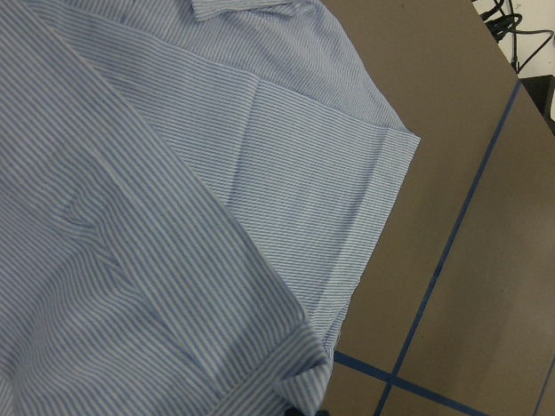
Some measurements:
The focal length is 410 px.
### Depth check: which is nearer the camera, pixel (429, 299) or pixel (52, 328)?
Pixel (52, 328)

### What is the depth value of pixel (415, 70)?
41.6 cm

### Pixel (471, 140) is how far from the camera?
48.3 cm

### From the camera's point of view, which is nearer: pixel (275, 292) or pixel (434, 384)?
Pixel (275, 292)

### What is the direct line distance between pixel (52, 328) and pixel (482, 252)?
49.0 cm

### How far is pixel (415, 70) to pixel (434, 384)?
36.6 cm

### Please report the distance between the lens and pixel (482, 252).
52.5 cm

